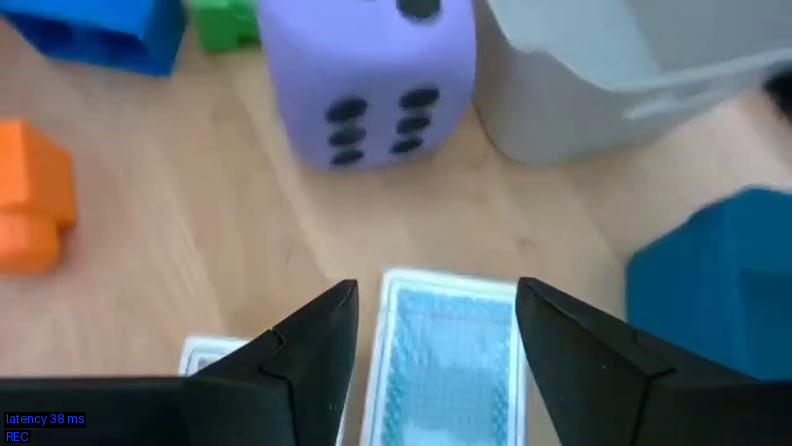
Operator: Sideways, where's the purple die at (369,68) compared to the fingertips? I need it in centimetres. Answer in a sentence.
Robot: Centering the tool tip on the purple die at (369,68) calls for a sideways translation of 2.0 cm to the left.
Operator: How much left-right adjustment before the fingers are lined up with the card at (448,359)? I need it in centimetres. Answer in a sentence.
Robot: Relative to the jaws, the side-to-side position of the card at (448,359) is 1.1 cm to the right.
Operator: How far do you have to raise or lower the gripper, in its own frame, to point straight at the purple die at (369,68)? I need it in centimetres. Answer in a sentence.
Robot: For the arm to point straight at the purple die at (369,68), its up/down shift in the gripper's own frame is 5.7 cm up.
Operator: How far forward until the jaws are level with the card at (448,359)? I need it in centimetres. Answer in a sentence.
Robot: In the gripper's forward direction, the gap from the tips to the card at (448,359) measures 4.3 cm.
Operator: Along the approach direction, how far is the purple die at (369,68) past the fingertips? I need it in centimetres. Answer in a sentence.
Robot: The purple die at (369,68) lies ahead of the gripper tips, along the gripper axis, by 5.2 cm.
